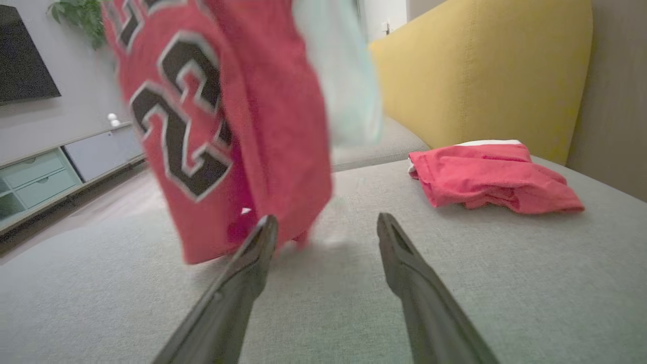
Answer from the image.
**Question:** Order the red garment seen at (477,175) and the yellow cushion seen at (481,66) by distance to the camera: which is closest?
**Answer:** The red garment is in front.

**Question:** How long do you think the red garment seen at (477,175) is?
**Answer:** Around 162 millimeters, longest side.

